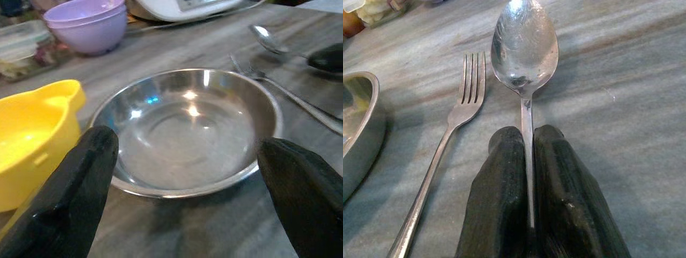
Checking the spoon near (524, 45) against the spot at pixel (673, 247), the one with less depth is the spot at pixel (673, 247).
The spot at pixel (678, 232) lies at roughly 64 millimetres from the camera.
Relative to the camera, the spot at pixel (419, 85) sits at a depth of 173 millimetres.
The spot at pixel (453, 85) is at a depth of 153 millimetres.
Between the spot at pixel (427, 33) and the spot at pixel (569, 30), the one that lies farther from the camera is the spot at pixel (427, 33).
